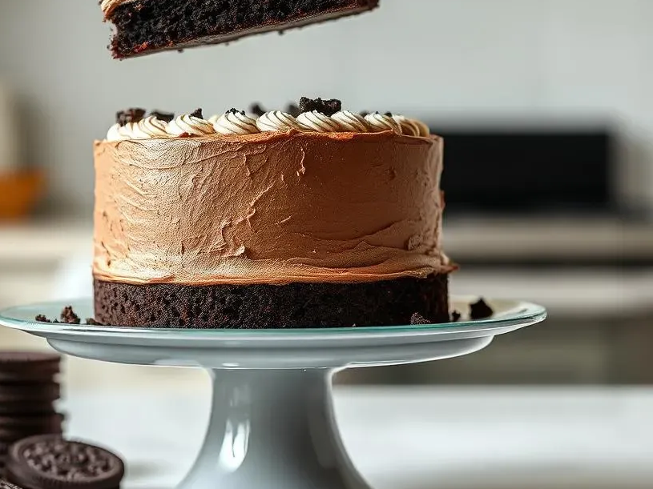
The dark chocolate sponge layer @ (272, 304) — real length? [m] Just the number.
=> 0.152
the depth at the dark chocolate sponge layer @ (272, 304)? [m] Just the number.
=> 0.805
What depth does the camera see the cake stand @ (274, 412) at? [m] Just the number.
=> 0.823
How long is the whole cake @ (268, 220) please? [m] Just the number.
=> 0.150
